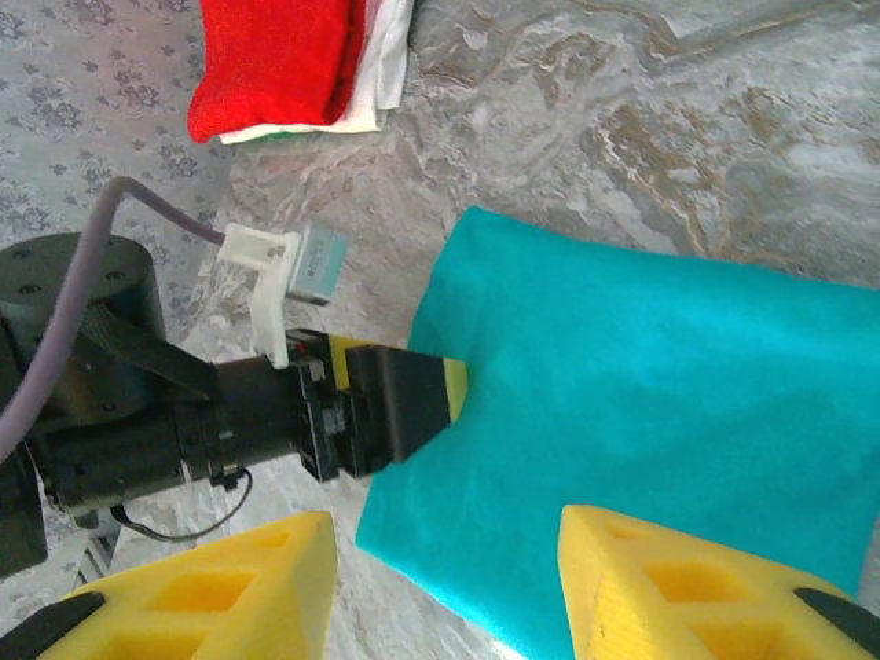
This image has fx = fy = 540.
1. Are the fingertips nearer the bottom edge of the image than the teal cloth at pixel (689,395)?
Yes.
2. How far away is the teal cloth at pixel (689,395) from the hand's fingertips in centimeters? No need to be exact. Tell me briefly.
Close to 17 centimeters.
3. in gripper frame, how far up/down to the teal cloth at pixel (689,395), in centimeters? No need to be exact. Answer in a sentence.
You'd move 5 centimeters down.
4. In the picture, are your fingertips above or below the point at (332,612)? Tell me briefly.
In the picture, the fingertips are above the point at (332,612).
